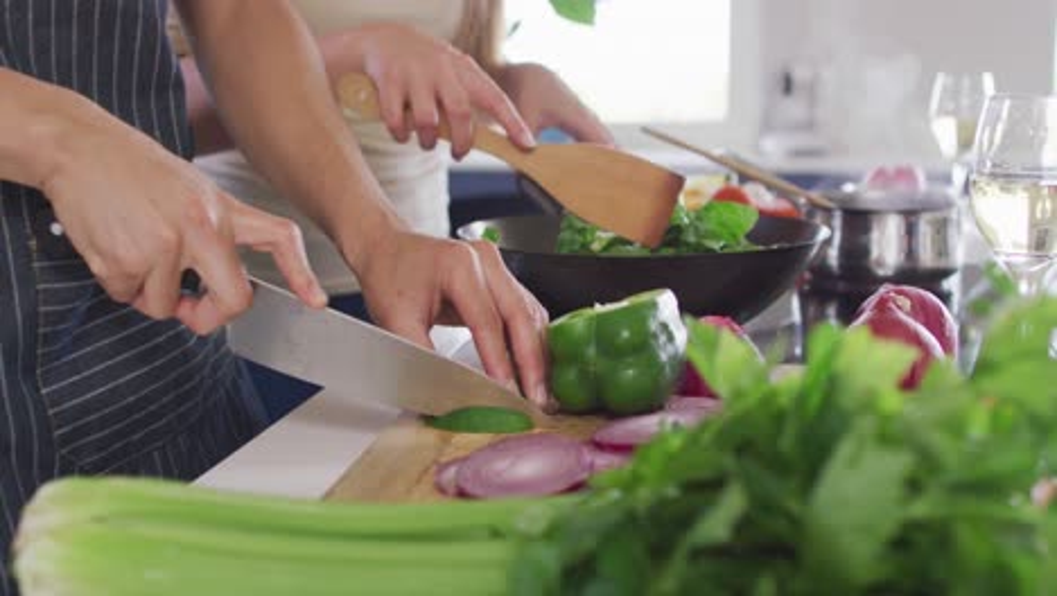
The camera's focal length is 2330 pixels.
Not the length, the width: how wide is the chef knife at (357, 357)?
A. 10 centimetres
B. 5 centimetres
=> B
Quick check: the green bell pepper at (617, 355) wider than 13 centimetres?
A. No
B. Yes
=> A
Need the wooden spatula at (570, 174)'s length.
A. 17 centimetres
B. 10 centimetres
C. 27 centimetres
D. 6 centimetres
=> C
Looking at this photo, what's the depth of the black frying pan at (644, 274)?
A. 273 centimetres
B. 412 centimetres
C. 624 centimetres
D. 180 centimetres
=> D
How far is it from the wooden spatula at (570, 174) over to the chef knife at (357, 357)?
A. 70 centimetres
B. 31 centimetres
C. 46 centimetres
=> B
